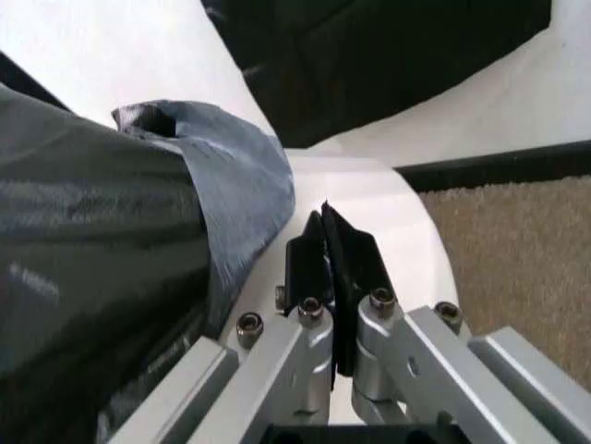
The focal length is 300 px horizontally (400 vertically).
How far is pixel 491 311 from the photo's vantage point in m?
0.41

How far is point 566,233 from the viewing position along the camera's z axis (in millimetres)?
400

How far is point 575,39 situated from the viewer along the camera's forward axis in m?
0.32

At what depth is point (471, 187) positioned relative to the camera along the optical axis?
0.49 m

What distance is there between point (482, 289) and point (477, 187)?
13.5cm

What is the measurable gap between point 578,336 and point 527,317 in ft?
0.16

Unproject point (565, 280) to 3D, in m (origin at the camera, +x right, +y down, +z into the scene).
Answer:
(0.353, 0.054, 0.381)

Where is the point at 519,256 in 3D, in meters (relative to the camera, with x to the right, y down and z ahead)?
(0.322, 0.034, 0.419)

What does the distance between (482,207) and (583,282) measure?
5.50 inches

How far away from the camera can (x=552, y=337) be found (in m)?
0.37

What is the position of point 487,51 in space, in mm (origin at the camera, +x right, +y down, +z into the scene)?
(211, -141, 321)

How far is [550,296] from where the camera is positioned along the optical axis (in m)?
0.38

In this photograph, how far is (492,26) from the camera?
303mm

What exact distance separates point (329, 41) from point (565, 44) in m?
0.26

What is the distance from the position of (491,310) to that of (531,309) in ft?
0.14

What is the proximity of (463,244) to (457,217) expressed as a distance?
38 millimetres

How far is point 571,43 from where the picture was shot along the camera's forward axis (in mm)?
324

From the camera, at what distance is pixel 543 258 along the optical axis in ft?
1.32
